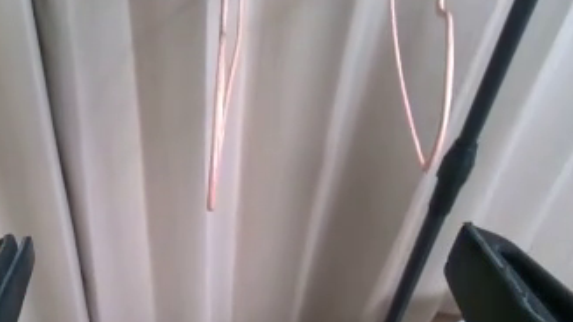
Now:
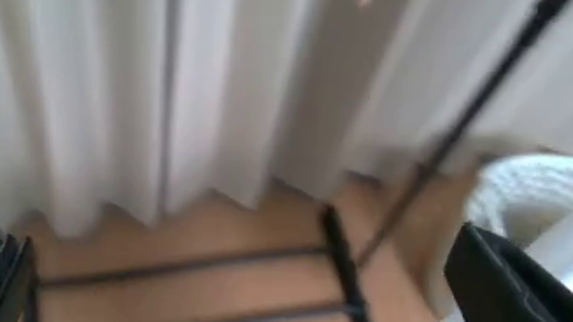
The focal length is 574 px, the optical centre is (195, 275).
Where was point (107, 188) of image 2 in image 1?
out of view
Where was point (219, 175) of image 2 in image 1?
out of view
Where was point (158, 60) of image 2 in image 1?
[72, 272]
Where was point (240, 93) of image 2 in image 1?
[171, 291]
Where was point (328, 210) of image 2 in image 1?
out of view
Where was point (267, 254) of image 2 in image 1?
out of view
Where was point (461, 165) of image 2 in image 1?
out of view
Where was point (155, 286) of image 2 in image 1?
out of view
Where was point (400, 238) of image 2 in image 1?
out of view
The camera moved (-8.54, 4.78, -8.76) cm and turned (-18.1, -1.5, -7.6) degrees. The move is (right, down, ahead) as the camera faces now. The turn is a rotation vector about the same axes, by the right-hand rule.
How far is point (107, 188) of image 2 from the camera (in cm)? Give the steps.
In image 1: out of view, so can't triangulate
Estimated depth ≈ 132.9 cm
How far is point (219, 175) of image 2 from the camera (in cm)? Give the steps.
In image 1: out of view, so can't triangulate
Estimated depth ≈ 138.0 cm
